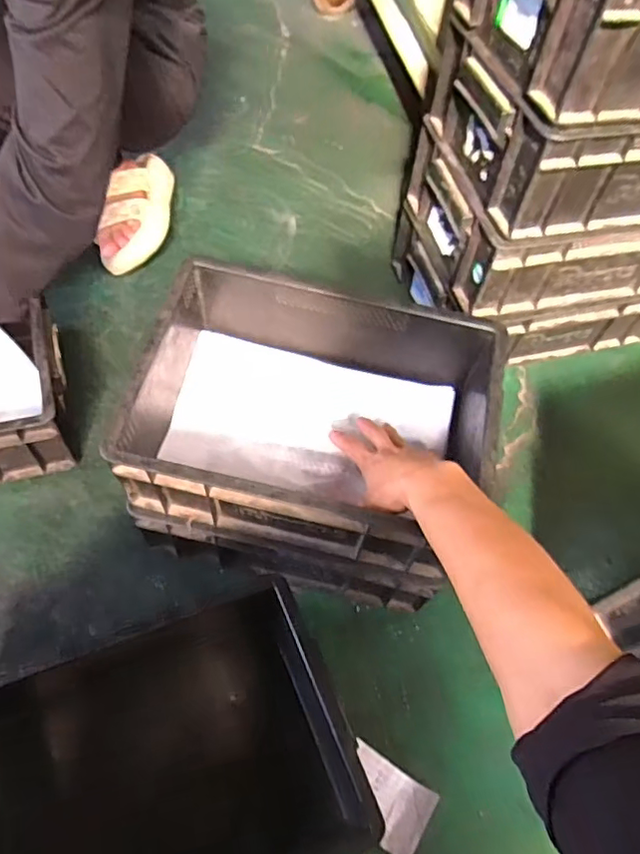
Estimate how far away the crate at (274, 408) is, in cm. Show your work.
Endpoints: (124, 405), (491, 484)
Real size ≈ 38.9 cm
Size in the image = √((491 - 124)² + (484 - 405)²) = 375 px
Focal length ≈ 580 px
Distance = focal length × real size / size in the image = 580 × 38.9 / 375 = 60.2 cm
